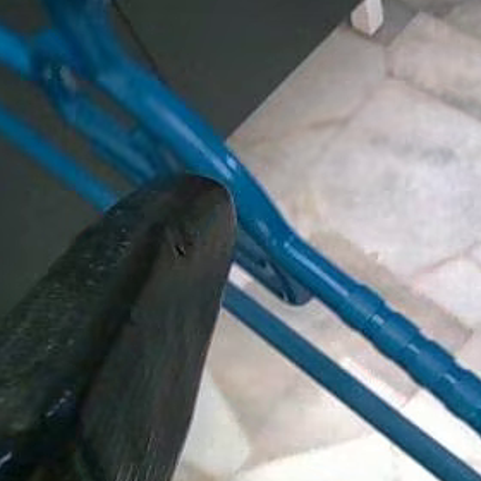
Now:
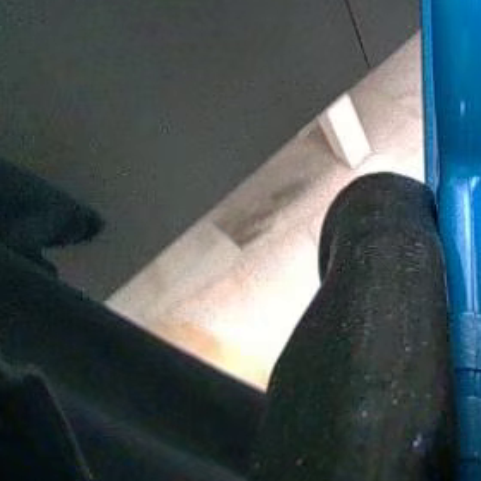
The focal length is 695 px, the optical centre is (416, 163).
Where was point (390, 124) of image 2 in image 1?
hidden
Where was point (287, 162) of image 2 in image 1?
hidden
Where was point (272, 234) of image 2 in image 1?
hidden
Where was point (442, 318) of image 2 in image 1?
on the gripper
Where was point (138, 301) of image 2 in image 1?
out of view
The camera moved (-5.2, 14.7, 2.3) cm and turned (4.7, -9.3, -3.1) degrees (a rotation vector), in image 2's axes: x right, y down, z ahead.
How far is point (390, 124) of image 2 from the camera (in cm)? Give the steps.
In image 1: hidden, so can't triangulate
Depth: about 100.9 cm
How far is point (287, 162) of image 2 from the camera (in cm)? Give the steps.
In image 1: hidden, so can't triangulate
Depth: about 100.1 cm
